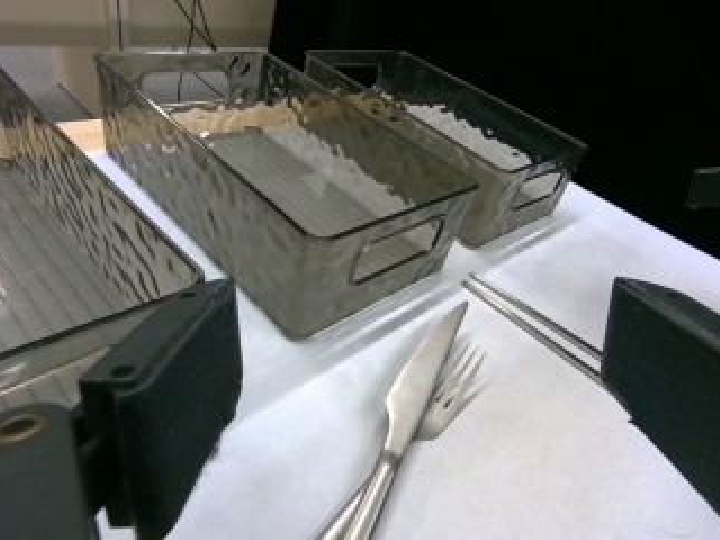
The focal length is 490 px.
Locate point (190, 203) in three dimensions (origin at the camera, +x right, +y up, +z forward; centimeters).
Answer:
(-11.0, 4.3, 32.5)

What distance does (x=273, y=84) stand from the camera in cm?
46.0

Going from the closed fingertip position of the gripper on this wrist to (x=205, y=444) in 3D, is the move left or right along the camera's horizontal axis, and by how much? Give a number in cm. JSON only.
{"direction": "left", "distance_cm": 4.2}

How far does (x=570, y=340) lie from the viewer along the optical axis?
1.130ft

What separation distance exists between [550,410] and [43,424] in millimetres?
281

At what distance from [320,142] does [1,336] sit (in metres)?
0.280

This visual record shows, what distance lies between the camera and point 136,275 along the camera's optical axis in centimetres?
25.4

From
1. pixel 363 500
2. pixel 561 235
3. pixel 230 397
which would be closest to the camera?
pixel 230 397

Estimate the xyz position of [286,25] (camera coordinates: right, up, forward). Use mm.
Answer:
(-171, 577, 1160)

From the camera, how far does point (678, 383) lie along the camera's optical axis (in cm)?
7.5

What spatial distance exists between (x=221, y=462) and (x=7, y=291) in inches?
6.10

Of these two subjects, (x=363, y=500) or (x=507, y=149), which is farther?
(x=507, y=149)

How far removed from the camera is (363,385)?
0.274 meters

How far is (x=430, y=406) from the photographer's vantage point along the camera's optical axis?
272 mm

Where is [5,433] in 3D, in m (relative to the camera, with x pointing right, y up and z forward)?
(-0.045, -0.021, 0.064)

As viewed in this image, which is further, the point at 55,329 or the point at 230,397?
the point at 55,329

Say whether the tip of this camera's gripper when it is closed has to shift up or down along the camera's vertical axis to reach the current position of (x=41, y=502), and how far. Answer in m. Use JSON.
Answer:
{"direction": "down", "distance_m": 0.017}

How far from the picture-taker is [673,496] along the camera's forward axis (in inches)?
10.16

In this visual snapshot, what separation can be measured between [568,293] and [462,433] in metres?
0.187

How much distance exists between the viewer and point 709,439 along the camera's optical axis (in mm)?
69

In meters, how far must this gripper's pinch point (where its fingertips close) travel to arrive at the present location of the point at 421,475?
0.157

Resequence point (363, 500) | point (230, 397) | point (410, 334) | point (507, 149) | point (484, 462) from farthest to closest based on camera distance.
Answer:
point (507, 149), point (410, 334), point (484, 462), point (363, 500), point (230, 397)

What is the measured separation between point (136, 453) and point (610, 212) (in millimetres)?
581

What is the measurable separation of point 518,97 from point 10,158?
2.611 ft

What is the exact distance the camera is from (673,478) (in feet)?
0.877

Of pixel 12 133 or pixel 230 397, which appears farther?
pixel 12 133

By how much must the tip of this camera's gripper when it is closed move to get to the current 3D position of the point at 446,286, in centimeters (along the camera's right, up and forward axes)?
(5.0, -0.5, 25.1)
